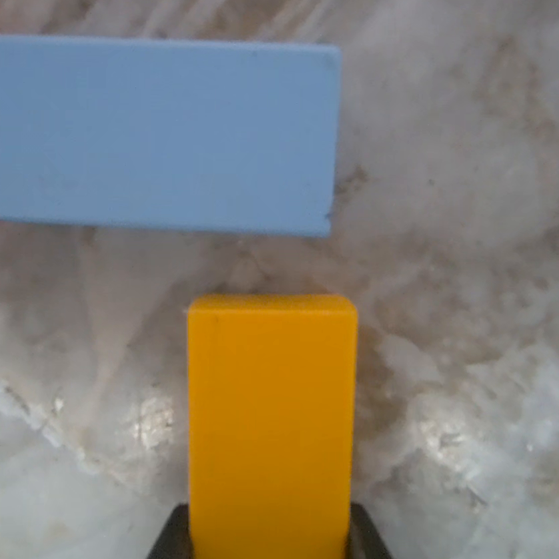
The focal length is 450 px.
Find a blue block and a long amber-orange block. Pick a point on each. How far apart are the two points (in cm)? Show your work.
Blue block: pixel (125, 132), depth ≈ 7.4 cm
Long amber-orange block: pixel (272, 349), depth ≈ 7.6 cm
Offset across the image ≈ 4.1 cm
Depth offset = 7.6 − 7.4 = 0.2 cm
Distance = √(offset across the image² + depth offset²) = √(4.1² + 0.2²) = 4.1 cm
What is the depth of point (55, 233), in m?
0.09
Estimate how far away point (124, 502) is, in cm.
9.9
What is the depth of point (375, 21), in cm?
8.3
